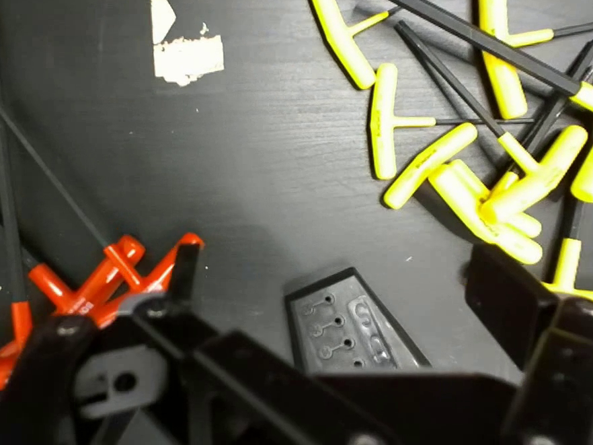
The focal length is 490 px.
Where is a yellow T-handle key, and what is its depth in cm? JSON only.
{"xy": [387, 120], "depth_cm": 34.5}
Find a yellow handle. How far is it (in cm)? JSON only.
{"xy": [459, 137], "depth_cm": 34.5}
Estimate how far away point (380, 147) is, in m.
0.347
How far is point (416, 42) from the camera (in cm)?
34.7
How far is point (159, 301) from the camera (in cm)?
11.7
